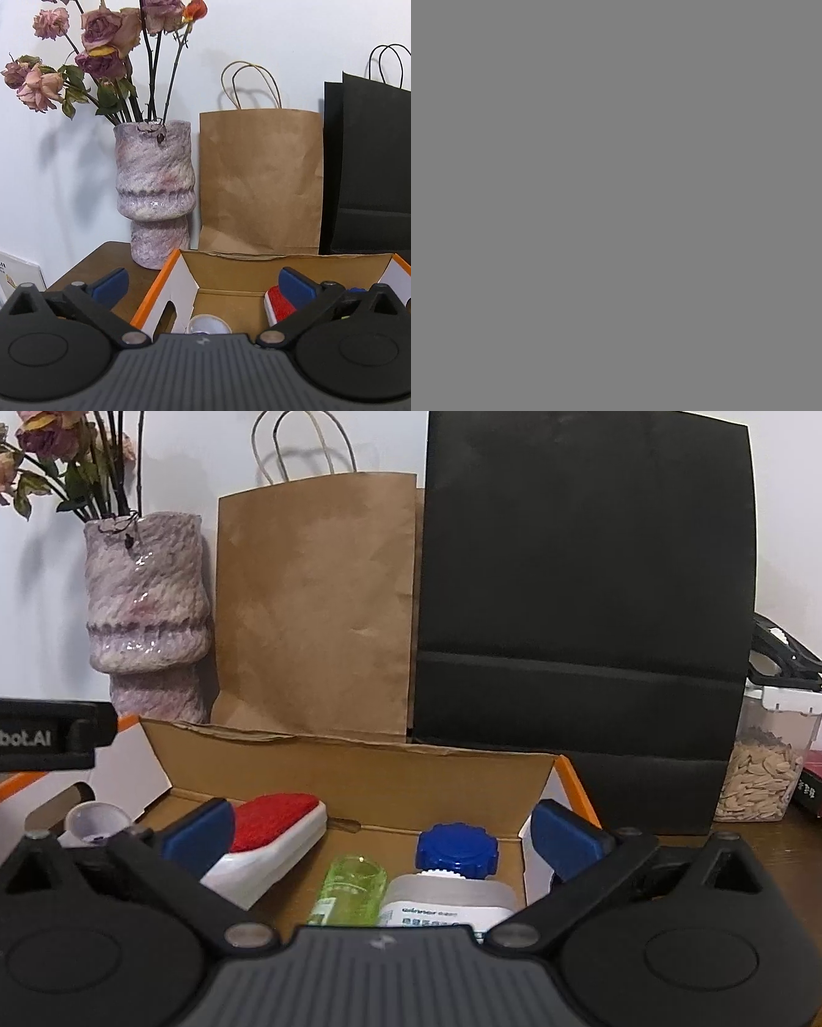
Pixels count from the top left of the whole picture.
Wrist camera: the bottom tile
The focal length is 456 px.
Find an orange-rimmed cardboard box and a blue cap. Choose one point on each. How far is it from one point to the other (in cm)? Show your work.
Orange-rimmed cardboard box: at (567, 777), depth ≈ 25.4 cm
Blue cap: at (456, 855), depth ≈ 26.8 cm
Difference in the image plane ≈ 8.2 cm
Depth difference = 26.8 − 25.4 = 1.4 cm
Distance = √(difference in the image plane² + depth difference²) = √(8.2² + 1.4²) = 8.3 cm
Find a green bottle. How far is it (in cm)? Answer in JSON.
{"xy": [350, 886], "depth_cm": 21.5}
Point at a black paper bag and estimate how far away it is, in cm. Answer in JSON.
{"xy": [578, 584], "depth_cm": 28.4}
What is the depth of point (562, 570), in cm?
28.5
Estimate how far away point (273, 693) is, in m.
0.404
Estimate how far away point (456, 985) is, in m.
0.046
